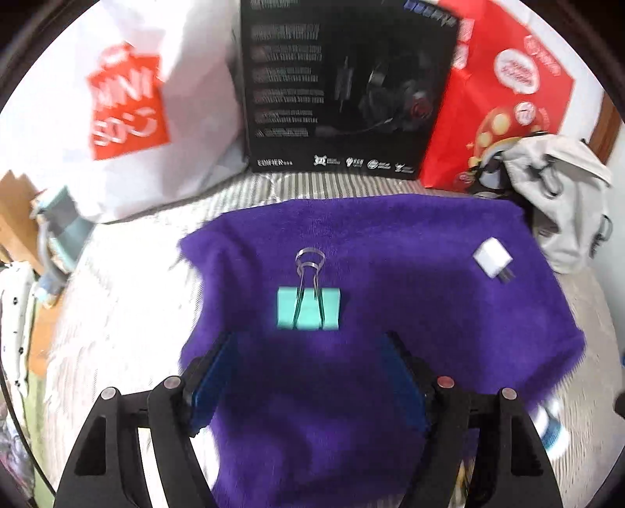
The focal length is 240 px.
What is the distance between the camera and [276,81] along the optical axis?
17.5cm

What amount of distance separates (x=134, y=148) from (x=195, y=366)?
0.19m

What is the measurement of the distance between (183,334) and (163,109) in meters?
0.18

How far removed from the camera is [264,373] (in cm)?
13.9

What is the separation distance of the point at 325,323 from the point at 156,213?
22.6cm

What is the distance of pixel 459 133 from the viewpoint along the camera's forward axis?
0.657ft

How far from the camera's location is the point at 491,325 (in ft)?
0.54

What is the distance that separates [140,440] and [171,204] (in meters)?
0.24

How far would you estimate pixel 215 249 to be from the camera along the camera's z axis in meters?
0.16

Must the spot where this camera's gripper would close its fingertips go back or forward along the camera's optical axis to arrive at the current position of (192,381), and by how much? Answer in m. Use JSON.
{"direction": "back", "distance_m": 0.058}

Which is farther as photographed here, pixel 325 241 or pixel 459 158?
pixel 459 158

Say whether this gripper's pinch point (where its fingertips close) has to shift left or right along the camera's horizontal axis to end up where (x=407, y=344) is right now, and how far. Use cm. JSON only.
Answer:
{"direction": "right", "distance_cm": 7.1}

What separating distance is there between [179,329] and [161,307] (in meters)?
0.03

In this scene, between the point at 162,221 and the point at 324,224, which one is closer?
the point at 324,224

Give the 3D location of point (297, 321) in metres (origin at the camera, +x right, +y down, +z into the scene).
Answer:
(-0.008, 0.034, 0.159)

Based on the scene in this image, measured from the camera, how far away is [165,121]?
139mm

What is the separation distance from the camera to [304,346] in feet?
0.51

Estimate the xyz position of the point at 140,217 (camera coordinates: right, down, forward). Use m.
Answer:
(-0.200, -0.064, 0.229)

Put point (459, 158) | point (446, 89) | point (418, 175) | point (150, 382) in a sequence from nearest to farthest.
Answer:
point (150, 382)
point (446, 89)
point (459, 158)
point (418, 175)

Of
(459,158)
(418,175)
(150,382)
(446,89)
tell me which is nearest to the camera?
(150,382)

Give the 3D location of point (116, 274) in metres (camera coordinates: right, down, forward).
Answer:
(-0.195, 0.004, 0.187)

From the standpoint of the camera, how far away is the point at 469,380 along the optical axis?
13.9cm

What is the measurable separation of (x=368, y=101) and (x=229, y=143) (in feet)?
0.51

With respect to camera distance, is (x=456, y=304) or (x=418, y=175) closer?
(x=456, y=304)

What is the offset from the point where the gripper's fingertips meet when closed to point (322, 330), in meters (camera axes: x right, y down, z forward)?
(0.010, 0.006, 0.032)

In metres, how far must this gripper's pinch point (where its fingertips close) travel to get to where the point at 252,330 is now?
0.04

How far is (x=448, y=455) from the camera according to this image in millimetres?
40
